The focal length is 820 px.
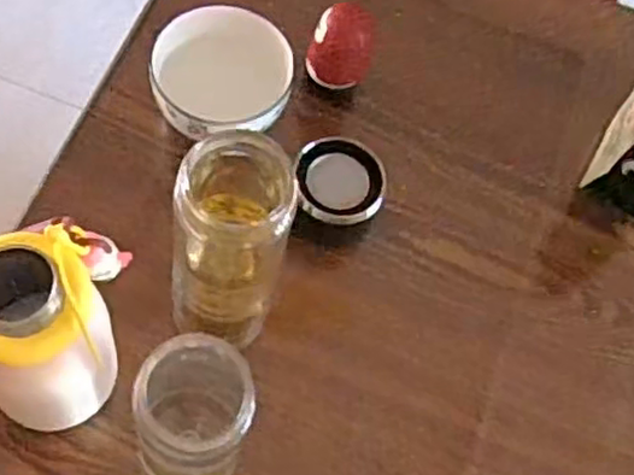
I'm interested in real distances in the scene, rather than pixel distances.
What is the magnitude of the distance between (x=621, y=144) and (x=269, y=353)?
0.322 metres

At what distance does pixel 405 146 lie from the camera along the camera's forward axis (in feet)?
2.286

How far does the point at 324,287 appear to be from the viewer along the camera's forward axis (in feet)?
2.057

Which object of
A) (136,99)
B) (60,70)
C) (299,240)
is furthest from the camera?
(60,70)

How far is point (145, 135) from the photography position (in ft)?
2.297

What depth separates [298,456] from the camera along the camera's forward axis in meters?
0.580

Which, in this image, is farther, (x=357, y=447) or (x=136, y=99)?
(x=136, y=99)

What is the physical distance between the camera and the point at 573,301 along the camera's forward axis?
675 millimetres

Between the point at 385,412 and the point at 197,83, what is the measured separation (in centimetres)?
28.7

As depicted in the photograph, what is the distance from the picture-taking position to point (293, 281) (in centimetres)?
62.3

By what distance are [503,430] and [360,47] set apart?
320mm

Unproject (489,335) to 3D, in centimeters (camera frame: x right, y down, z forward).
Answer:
(13.2, 7.6, 64.8)

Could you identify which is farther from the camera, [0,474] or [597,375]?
[597,375]

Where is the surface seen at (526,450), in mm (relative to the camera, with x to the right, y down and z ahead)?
(152, 157, 623)

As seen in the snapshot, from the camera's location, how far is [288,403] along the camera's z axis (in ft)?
1.953

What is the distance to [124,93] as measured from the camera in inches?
27.17

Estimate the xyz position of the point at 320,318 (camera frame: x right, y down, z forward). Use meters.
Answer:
(0.001, 0.062, 0.621)

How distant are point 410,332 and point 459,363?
0.145 ft

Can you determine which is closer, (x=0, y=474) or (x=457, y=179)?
(x=0, y=474)

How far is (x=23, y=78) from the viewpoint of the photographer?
144.1cm

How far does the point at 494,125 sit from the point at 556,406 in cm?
23.8

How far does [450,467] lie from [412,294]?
131 mm

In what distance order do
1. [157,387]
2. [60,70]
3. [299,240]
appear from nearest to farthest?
[157,387] → [299,240] → [60,70]
